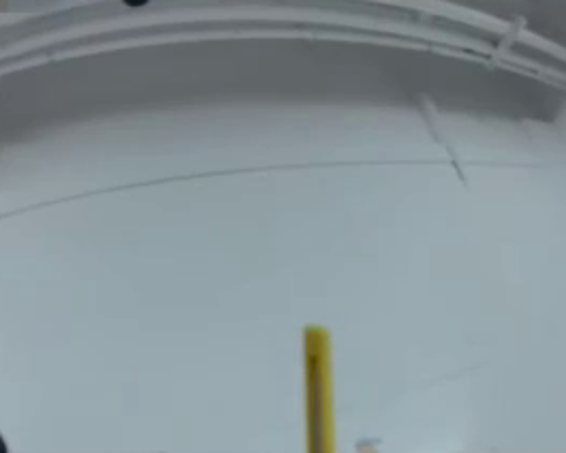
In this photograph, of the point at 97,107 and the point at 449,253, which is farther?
the point at 97,107

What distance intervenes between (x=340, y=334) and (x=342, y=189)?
2.228 ft

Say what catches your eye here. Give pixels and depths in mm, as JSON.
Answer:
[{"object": "thin yellow strip", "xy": [315, 419], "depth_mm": 101}]

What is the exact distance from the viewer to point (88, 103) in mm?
1689

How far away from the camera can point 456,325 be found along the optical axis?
1.208 metres

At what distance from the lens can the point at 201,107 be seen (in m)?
1.730

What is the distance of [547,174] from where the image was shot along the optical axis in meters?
1.819

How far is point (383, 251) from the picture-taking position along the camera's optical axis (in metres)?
1.354

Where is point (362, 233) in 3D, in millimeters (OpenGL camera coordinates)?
(344, -26, -1386)

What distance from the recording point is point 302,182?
1.490 m

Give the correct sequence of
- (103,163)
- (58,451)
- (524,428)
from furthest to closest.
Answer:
(103,163) → (524,428) → (58,451)

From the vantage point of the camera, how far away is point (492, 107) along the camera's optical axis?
2.114m

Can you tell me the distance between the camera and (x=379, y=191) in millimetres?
1517

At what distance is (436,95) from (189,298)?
79.96 inches

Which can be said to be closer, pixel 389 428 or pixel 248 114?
pixel 389 428

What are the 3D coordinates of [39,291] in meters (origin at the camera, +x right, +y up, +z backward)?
(-0.978, -0.211, -1.124)

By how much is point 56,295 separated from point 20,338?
0.728ft

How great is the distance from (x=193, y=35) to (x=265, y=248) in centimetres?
106.9
